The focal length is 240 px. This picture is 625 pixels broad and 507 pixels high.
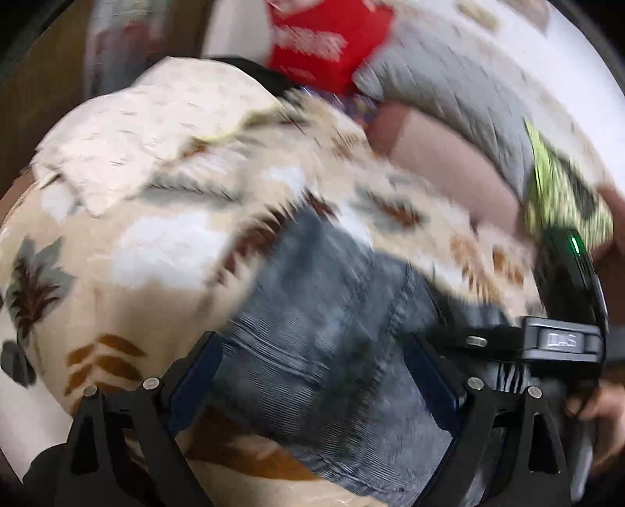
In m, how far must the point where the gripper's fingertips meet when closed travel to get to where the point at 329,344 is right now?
0.032

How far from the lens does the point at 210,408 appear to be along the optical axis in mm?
128

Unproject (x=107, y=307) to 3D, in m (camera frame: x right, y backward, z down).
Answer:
(-0.157, -0.134, 0.031)

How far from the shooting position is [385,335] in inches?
6.58

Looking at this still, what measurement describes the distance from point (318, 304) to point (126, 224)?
0.203 metres

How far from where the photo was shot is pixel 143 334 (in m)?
0.136

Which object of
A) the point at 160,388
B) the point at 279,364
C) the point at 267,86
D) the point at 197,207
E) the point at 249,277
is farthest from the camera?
the point at 267,86

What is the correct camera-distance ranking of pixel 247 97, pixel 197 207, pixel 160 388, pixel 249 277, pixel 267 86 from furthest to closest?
pixel 267 86 > pixel 247 97 > pixel 197 207 > pixel 249 277 > pixel 160 388

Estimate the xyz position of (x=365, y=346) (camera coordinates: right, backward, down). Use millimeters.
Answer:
(38, -160, 55)

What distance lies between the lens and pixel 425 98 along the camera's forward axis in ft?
1.586

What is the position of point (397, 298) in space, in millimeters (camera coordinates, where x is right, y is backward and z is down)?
(70, -185, 24)

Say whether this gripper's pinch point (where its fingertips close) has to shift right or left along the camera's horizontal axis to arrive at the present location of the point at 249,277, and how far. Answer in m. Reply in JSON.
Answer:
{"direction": "left", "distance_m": 0.047}

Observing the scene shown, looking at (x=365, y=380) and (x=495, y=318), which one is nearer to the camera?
(x=365, y=380)

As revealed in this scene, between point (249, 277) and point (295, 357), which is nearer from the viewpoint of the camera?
point (295, 357)

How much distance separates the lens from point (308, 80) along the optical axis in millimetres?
552

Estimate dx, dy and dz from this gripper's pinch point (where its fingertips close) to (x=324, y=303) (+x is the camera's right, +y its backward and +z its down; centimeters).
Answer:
(1.0, -4.1, -0.9)

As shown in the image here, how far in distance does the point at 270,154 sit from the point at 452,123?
0.569 m

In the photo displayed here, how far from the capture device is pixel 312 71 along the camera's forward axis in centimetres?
52.1

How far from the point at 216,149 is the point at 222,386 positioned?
1.134 feet

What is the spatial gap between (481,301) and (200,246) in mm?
380

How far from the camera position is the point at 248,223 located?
207 millimetres

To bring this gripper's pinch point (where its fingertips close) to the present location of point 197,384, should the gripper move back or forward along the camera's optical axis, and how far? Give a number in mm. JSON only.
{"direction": "back", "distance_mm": 55}

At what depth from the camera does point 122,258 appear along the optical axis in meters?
0.164

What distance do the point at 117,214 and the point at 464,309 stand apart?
0.388 meters

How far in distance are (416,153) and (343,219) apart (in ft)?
1.497

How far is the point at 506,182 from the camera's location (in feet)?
1.674

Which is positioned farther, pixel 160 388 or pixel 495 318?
pixel 495 318
